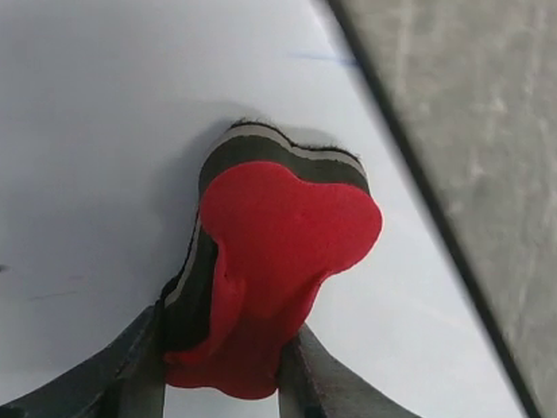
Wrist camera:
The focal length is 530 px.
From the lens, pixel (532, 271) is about 0.576 m away.
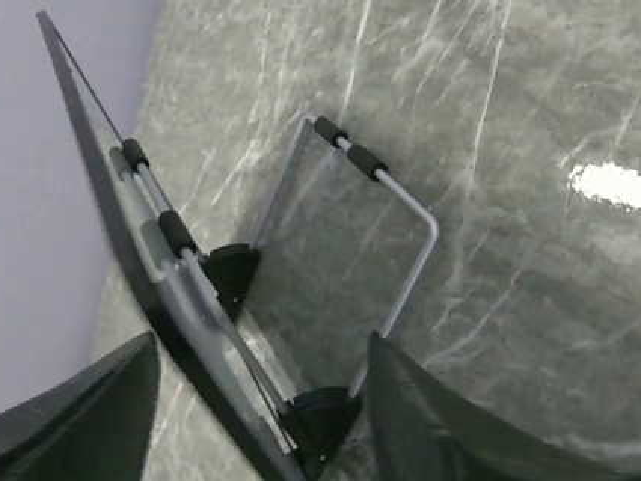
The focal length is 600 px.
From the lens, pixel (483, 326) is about 0.245 m away.
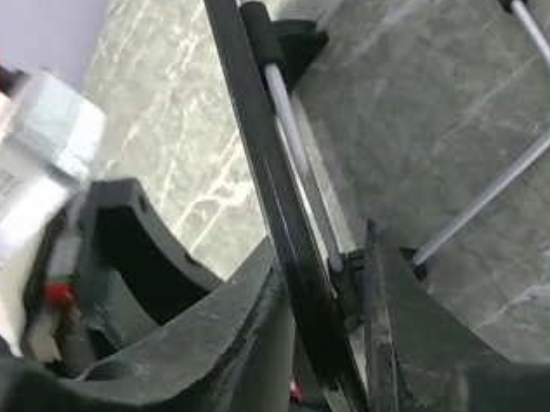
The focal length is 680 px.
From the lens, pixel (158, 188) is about 0.563 m away.
